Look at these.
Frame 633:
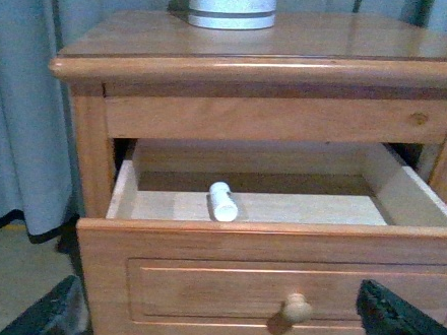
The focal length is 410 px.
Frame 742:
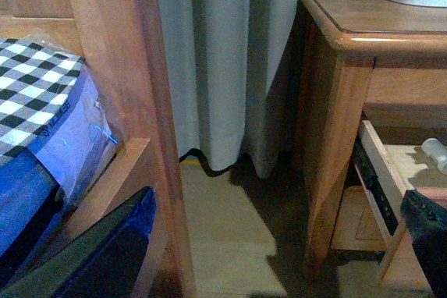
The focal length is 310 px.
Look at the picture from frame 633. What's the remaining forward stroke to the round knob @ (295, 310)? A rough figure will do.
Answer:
roughly 21cm
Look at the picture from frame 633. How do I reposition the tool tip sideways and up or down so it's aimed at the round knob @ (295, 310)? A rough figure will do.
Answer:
right 10cm / down 21cm
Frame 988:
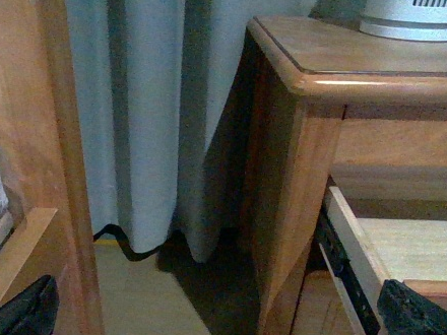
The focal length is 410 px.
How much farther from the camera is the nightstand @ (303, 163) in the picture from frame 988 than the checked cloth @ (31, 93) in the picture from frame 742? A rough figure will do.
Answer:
17cm
